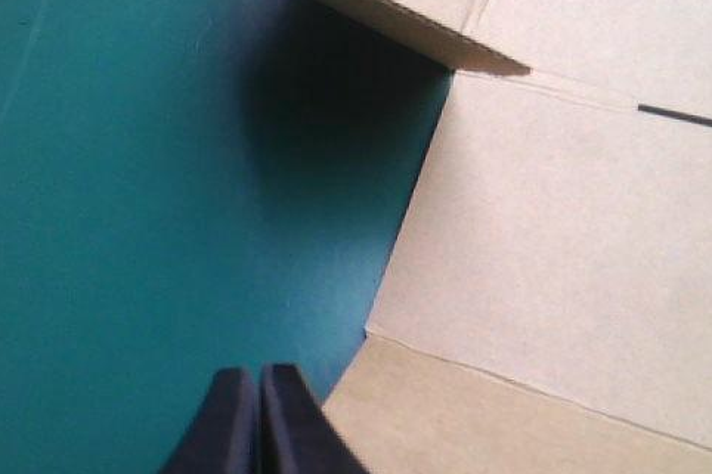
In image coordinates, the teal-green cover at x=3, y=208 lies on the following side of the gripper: left.
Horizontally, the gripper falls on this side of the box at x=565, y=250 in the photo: left
